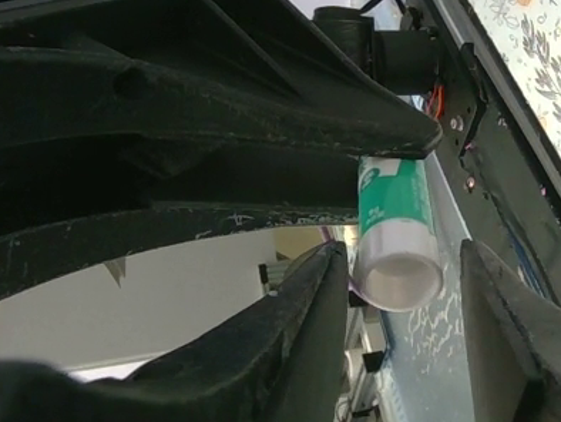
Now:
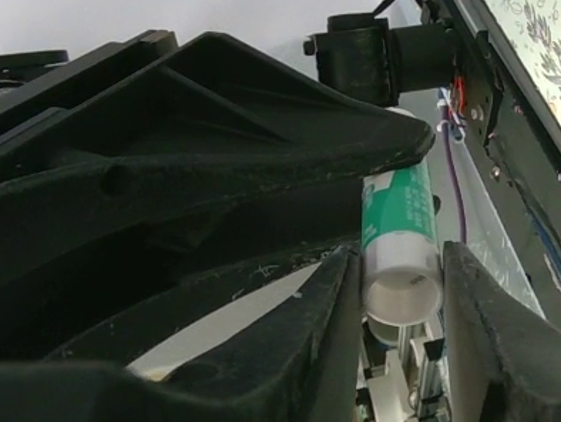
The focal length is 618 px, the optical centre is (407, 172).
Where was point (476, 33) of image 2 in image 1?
[461, 44]
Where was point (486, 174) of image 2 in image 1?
[457, 185]
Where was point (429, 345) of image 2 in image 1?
[367, 357]
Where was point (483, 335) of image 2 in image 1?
on the gripper
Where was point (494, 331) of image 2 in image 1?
on the gripper
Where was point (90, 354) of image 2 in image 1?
moved
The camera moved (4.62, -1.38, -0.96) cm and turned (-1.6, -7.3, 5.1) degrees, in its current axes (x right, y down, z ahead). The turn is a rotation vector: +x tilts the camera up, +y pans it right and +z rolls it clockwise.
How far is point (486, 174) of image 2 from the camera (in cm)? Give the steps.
Match in image 1: (457, 185)
Lens distortion: small
Without the rotation = (457, 185) rotated by (1.6, 7.3, -5.1) degrees = (538, 160)
Disparity in x = 538 - 486 = 52 px
Pixels from centre = 538 - 407 = 131 px
Depth = (focal length * move right - pixels from centre * move ahead) / disparity = (618 * 4.62 - 131 * (-0.96)) / 52 = (2855.16 - (-125.76)) / 52 = 2980.92 / 52 = 57.3 cm
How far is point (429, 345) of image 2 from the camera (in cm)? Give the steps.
Match in image 1: (367, 357)
Lens distortion: small
Without the rotation = (367, 357) rotated by (1.6, 7.3, -5.1) degrees = (462, 338)
Disparity in x = 462 - 429 = 33 px
Pixels from centre = 462 - 407 = 55 px
Depth = (focal length * move right - pixels from centre * move ahead) / disparity = (618 * 4.62 - 55 * (-0.96)) / 33 = (2855.16 - (-52.8)) / 33 = 2907.96 / 33 = 88.1 cm
